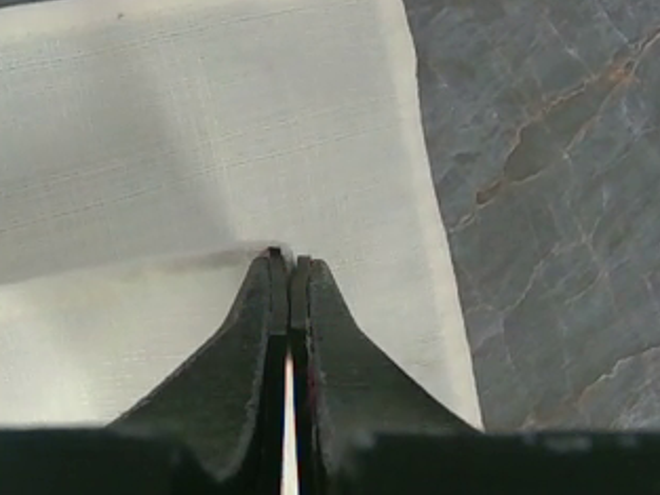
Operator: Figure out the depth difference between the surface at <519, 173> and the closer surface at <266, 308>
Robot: 14.8 centimeters
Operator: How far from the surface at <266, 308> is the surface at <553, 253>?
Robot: 17.9 centimeters
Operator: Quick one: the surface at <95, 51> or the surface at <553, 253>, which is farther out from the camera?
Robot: the surface at <553, 253>
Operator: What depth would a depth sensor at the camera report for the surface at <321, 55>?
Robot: 22.8 centimeters
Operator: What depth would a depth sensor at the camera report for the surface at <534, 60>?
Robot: 26.0 centimeters
